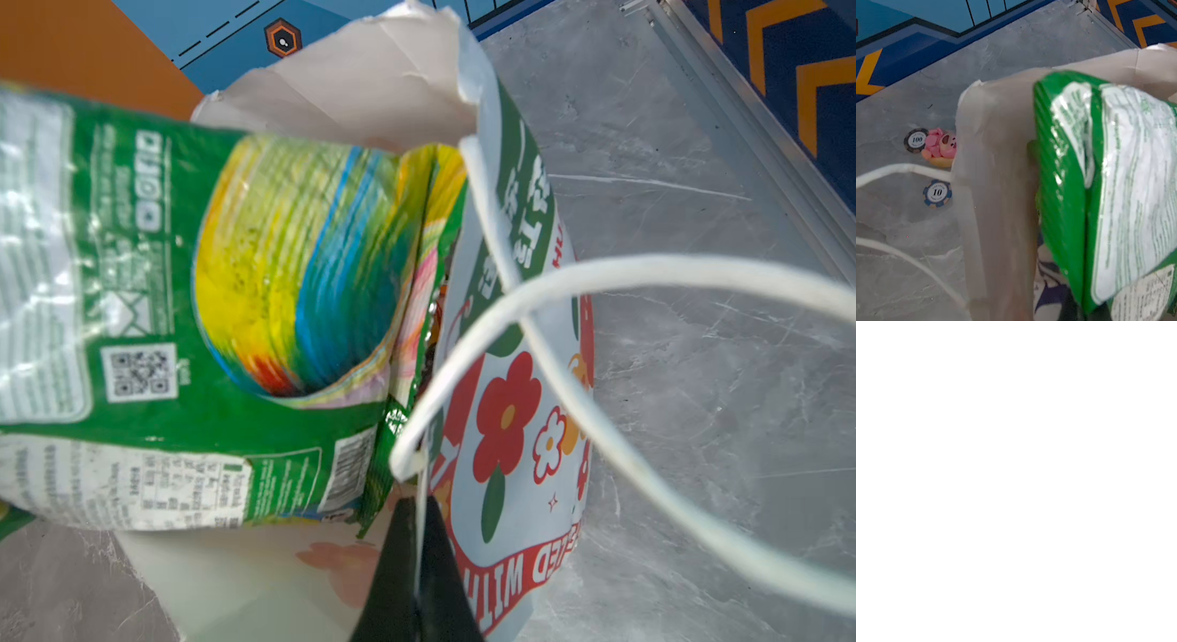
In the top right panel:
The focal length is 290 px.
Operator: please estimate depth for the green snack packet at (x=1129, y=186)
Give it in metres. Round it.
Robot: 0.08 metres or so.
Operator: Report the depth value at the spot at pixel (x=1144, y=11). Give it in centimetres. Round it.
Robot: Somewhere near 53 centimetres.
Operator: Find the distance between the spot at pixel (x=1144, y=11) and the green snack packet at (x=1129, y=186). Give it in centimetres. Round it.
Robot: I get 58 centimetres.
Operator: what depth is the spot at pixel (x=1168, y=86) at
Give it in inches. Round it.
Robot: 7 inches.
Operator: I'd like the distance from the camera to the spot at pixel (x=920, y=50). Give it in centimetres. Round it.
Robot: The depth is 56 centimetres.
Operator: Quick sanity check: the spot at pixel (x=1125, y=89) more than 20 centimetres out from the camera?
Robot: no
